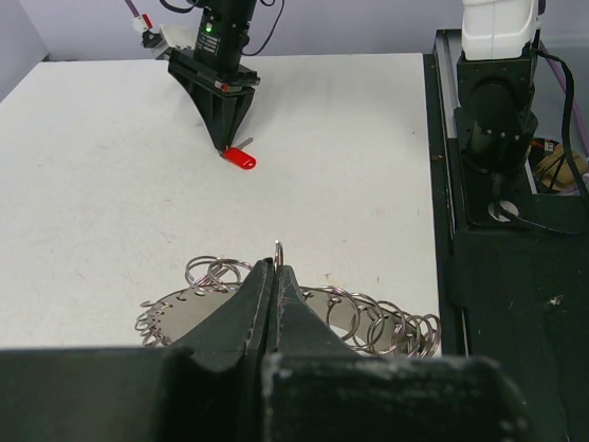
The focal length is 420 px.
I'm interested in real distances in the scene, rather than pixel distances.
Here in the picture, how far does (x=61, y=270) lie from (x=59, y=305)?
46mm

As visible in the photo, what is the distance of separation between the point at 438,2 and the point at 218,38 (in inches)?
14.93

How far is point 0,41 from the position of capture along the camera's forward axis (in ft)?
2.320

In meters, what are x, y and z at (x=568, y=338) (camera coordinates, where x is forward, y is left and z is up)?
(0.354, -0.234, -0.101)

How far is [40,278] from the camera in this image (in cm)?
45.2

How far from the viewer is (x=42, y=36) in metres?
0.789

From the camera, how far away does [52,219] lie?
20.03 inches

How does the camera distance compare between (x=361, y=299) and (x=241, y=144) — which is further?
(x=241, y=144)

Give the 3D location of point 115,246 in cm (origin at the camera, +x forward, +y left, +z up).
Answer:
(46.9, 20.4, -3.0)

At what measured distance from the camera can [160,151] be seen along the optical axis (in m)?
0.568

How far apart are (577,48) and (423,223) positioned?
0.422 m

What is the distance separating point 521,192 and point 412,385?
0.482 metres

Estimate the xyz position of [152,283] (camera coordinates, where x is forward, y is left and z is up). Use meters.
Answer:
(0.433, 0.149, -0.066)

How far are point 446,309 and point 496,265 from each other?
7.0 cm

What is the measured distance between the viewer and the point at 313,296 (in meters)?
0.403

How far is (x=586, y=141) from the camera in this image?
493 millimetres

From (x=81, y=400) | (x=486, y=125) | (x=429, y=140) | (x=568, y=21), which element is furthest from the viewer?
(x=568, y=21)

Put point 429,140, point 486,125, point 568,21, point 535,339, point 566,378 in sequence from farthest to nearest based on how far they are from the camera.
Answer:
point 568,21, point 429,140, point 486,125, point 535,339, point 566,378

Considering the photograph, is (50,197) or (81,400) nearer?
(81,400)

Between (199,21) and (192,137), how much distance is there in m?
0.266

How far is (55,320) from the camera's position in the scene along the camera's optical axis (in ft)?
1.368

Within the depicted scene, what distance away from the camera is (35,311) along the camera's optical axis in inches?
16.77

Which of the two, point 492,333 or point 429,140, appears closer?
point 492,333
